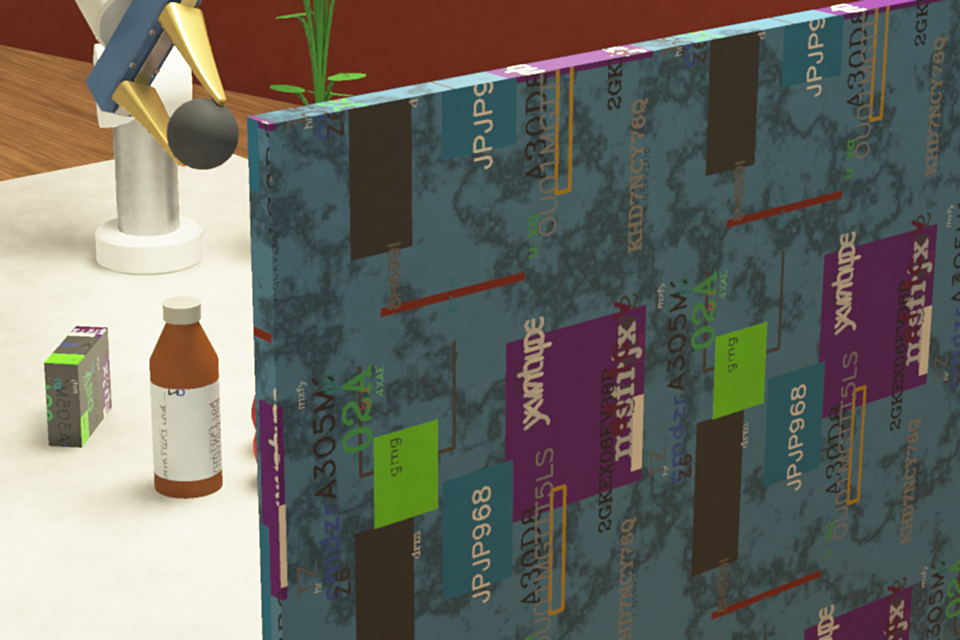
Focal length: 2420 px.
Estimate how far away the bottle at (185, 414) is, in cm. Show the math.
Physical span ≈ 15.9 cm
Opposite edges: (181, 296), (188, 498)
Apparent span = sqrt((188 - 181)^2 + (498 - 296)^2) = 202 px
Distance = focal length * physical span / apparent span = 2420 * 15.9 / 202 = 190.5 cm
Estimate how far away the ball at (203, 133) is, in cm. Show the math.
Physical span ≈ 5.5 cm
Opposite edges: (203, 98), (203, 169)
Apparent span = 169 - 98 = 71 px
Distance = focal length * physical span / apparent span = 2420 * 5.5 / 71 = 187.5 cm
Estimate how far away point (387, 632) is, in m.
1.375
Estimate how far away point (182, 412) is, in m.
1.861
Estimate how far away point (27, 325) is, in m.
2.267
